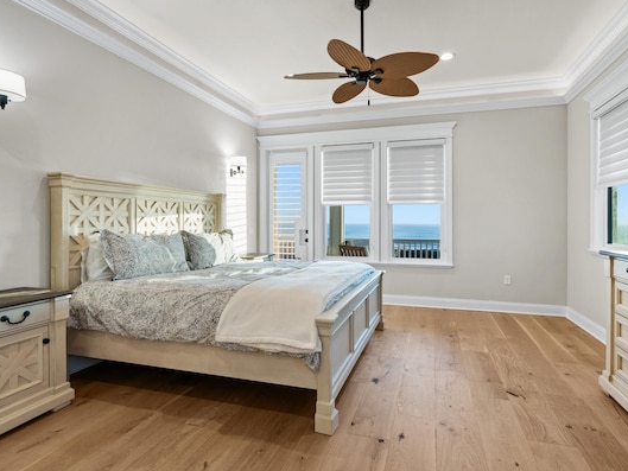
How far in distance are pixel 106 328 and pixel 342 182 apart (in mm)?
3671

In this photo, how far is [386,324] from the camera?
412 centimetres

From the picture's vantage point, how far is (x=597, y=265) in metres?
3.58

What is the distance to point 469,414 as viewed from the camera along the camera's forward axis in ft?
7.13

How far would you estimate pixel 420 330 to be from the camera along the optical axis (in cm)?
387

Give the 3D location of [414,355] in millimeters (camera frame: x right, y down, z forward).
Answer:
(906, 1070, 3149)

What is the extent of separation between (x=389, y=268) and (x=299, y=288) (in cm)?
316

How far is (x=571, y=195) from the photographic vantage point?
423 cm

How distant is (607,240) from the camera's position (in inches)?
141

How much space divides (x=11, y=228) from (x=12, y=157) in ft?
1.58

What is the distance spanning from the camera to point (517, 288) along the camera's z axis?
458cm

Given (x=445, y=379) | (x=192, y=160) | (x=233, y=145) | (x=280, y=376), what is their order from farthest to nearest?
(x=233, y=145)
(x=192, y=160)
(x=445, y=379)
(x=280, y=376)

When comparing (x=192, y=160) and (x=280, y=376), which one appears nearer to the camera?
(x=280, y=376)

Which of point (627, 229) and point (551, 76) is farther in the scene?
point (551, 76)

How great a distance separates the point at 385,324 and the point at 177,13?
12.3 feet

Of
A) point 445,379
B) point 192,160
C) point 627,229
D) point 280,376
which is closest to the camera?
point 280,376

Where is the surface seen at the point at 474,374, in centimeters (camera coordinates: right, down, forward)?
(126, 109, 274)

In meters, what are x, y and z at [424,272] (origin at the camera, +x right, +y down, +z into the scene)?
(1.56, 0.52, 4.95)

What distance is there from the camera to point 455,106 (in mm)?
4695

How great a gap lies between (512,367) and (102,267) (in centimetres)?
338

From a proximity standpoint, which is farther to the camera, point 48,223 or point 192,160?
point 192,160

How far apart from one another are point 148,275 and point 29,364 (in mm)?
956

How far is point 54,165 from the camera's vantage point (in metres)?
2.74
